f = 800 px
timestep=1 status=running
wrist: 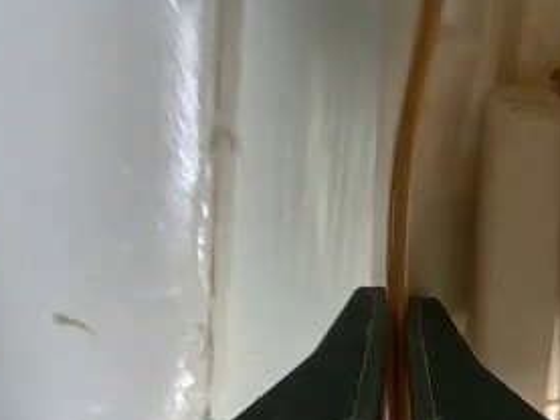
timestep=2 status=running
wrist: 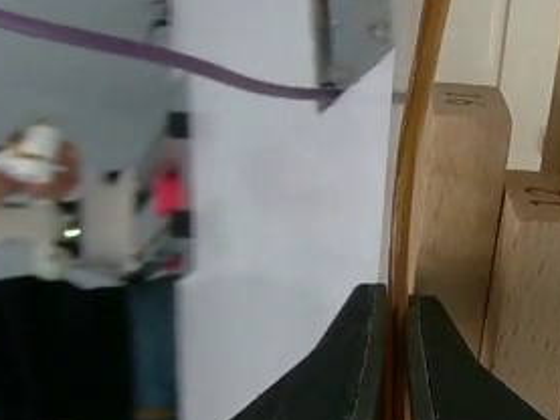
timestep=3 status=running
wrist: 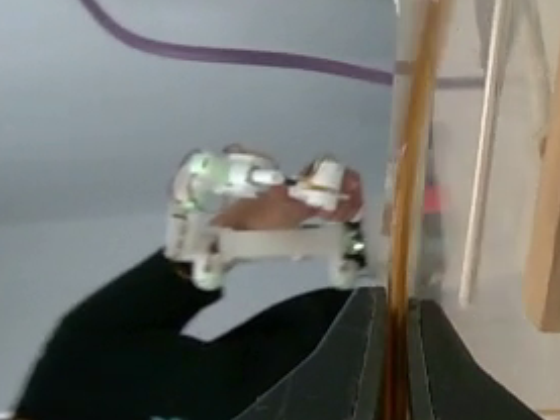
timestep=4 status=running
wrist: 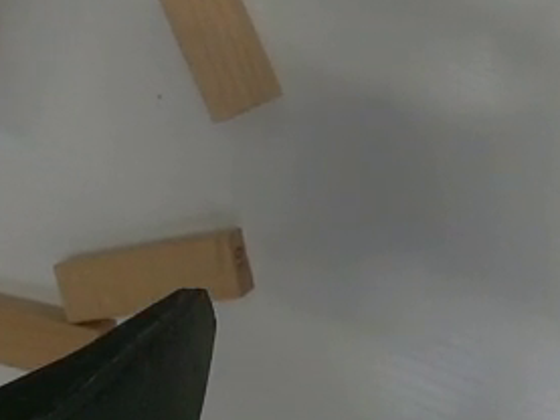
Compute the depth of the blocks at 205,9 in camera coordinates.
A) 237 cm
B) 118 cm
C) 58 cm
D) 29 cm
D
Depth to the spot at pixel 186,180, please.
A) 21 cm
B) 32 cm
B
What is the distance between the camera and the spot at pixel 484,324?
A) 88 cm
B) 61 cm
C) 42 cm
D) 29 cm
D
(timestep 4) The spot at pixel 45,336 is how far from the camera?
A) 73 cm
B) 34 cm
B
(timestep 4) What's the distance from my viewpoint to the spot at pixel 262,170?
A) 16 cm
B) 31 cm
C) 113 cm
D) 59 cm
B
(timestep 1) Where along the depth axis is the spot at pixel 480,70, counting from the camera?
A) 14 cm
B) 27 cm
A
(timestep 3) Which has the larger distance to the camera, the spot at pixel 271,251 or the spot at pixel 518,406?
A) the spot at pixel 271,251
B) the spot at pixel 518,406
A
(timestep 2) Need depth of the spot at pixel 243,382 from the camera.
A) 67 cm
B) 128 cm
A
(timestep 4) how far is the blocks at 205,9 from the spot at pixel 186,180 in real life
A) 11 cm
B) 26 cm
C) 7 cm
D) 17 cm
C
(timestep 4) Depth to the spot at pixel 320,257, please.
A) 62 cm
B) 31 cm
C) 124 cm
B
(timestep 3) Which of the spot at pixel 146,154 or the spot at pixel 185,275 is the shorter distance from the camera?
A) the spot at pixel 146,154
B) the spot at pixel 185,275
B
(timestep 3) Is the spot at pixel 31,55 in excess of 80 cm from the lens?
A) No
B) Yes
B
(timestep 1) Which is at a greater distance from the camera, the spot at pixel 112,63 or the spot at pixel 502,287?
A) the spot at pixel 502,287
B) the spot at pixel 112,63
B
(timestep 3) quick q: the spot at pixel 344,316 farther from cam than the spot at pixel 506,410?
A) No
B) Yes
B
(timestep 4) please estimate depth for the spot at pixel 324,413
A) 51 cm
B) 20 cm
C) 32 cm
C
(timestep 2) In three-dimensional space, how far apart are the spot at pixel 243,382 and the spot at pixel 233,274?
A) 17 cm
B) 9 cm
B
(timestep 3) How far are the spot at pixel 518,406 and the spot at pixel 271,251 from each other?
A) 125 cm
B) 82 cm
A
